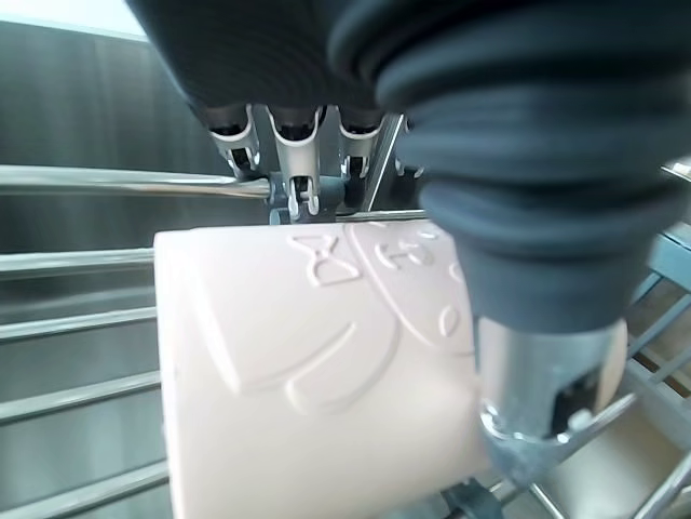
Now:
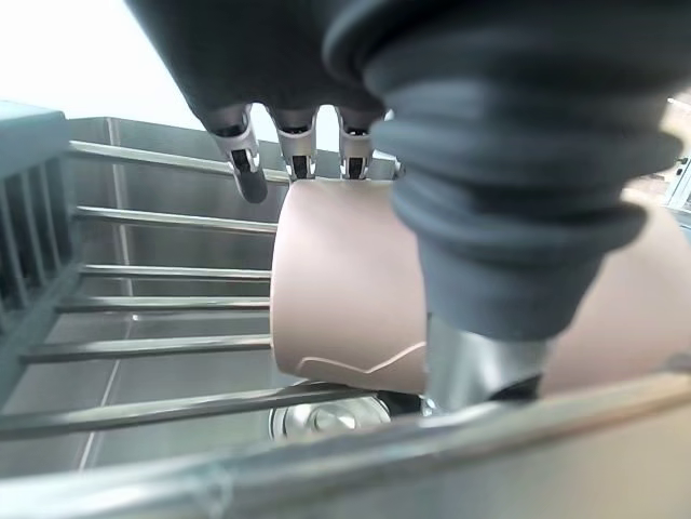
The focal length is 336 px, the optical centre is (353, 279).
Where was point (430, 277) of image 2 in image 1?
moved
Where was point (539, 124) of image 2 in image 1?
on the gripper
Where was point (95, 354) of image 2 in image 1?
out of view
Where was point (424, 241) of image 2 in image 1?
on the gripper
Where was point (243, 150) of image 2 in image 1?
on the gripper
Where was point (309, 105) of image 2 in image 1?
on the gripper
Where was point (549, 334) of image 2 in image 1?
on the gripper
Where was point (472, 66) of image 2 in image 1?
on the gripper
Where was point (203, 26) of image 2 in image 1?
on the gripper
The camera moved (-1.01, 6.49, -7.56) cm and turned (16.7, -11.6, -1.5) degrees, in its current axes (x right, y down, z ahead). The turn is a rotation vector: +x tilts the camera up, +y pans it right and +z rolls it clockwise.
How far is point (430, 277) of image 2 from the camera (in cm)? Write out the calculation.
Match in image 1: it moved, so can't triangulate
Depth ≈ 7.0 cm
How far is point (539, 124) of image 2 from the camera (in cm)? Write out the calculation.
Match in image 1: it moves with the camera, so can't triangulate
Depth ≈ 4.6 cm
